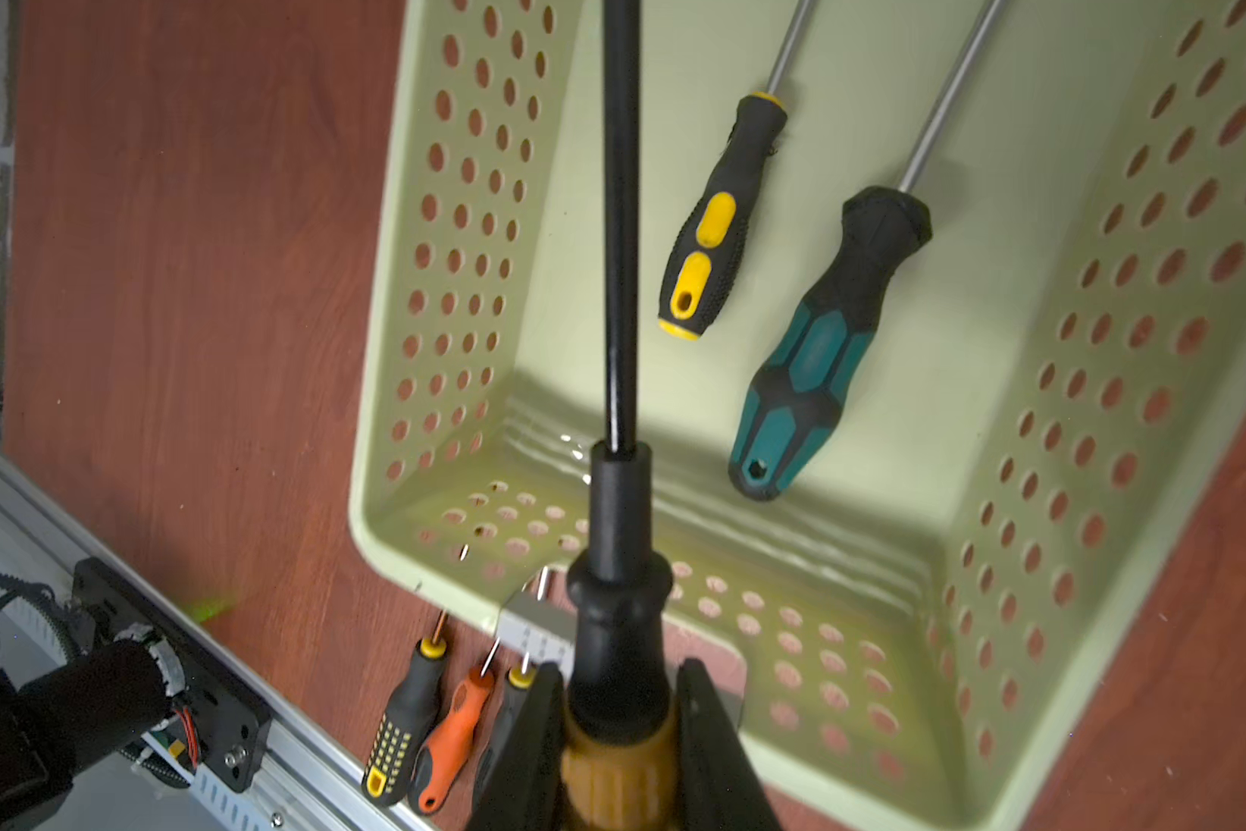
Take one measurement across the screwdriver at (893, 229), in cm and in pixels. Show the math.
Physical size ~ 2.9 cm
Endpoints: (844, 205), (923, 244)
Apparent size = sqrt((923 - 844)**2 + (244 - 205)**2) = 88 px
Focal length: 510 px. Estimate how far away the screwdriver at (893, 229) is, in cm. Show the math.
Depth = focal length * physical size / apparent size = 510 * 2.9 / 88 = 16.8 cm
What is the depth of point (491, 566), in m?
0.182
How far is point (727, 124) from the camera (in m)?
0.194
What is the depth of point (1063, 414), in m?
0.141
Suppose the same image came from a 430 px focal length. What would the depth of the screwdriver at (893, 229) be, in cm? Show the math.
Depth = focal length * physical size / apparent size = 430 * 2.9 / 88 = 14.2 cm
